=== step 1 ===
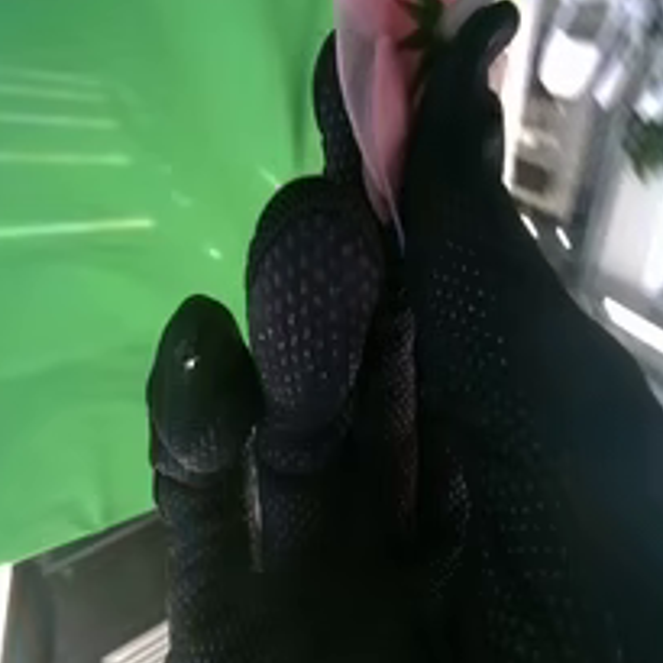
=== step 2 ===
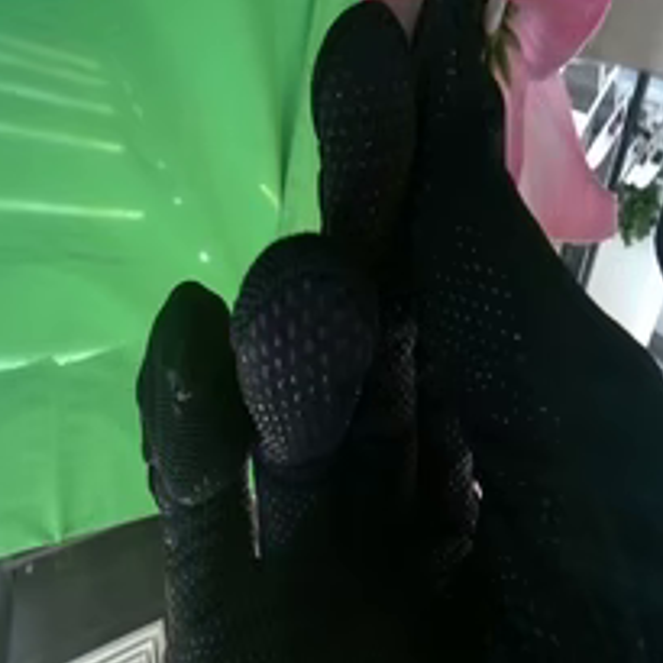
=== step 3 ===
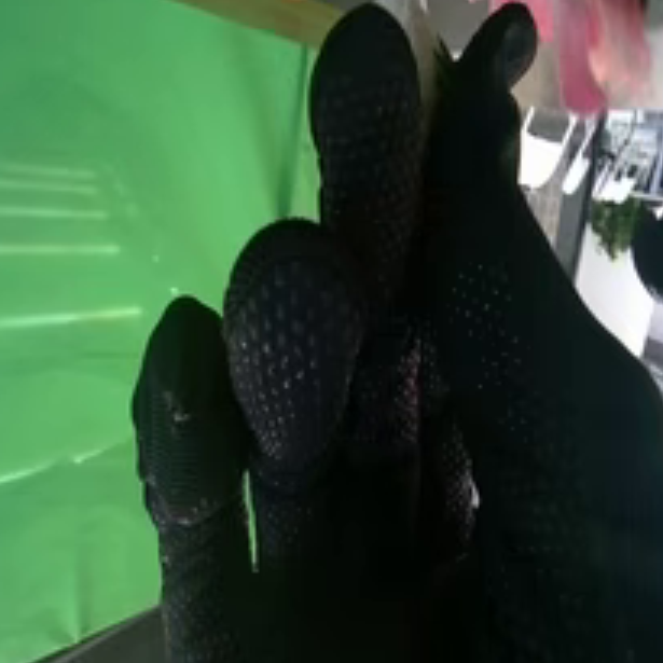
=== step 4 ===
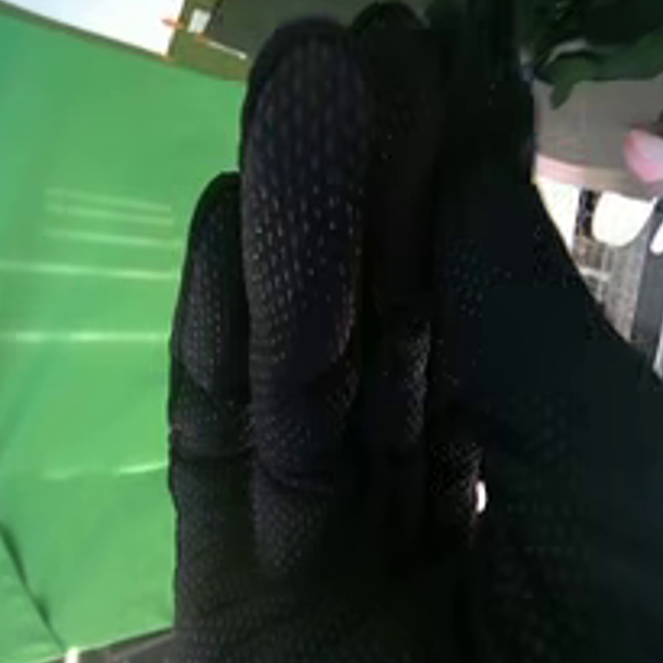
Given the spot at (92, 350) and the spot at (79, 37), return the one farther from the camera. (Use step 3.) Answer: The spot at (92, 350) is further away.
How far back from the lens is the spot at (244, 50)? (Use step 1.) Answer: The spot at (244, 50) sits about 107.4 centimetres away.
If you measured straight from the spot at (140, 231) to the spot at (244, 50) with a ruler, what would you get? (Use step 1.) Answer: 42.8 centimetres or so.
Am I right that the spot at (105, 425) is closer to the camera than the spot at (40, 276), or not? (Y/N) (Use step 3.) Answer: N
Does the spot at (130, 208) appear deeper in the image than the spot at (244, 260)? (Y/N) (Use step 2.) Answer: N
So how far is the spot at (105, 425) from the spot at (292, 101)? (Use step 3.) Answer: Somewhere around 83.9 centimetres.
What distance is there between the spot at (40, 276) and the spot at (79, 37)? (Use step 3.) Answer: My estimate is 35.6 centimetres.
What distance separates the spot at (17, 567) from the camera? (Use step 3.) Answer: Looks like 105.7 centimetres.
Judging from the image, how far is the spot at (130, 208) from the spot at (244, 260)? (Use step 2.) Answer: I get 34.4 centimetres.
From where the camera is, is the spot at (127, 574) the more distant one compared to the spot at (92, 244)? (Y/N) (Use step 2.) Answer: Y
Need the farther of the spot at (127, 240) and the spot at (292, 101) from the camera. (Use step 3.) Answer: The more distant is the spot at (292, 101).
